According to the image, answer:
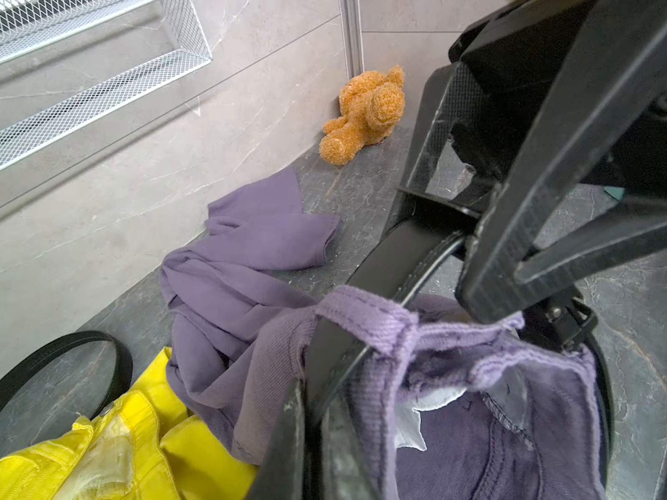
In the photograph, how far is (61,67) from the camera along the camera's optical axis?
0.357m

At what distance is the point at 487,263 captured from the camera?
7.7cm

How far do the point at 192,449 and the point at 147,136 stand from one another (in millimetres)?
465

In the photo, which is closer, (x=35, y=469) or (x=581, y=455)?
(x=581, y=455)

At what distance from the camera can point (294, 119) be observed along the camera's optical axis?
68.7 centimetres

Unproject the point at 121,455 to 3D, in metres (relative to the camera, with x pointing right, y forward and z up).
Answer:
(-0.241, 0.308, -0.218)

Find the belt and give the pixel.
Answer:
(403, 255)

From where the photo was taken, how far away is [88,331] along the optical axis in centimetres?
45.0

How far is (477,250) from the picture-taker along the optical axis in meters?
0.080

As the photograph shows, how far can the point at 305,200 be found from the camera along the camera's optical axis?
614 millimetres

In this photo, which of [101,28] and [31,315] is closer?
[101,28]

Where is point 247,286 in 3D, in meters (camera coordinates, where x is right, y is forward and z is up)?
(-0.139, 0.444, -0.055)

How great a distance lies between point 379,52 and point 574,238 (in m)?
0.774

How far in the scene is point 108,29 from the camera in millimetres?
377

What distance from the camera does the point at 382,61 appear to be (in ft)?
2.341

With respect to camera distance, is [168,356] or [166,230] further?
[166,230]

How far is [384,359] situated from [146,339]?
1.703ft

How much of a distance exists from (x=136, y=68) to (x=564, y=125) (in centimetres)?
55.5
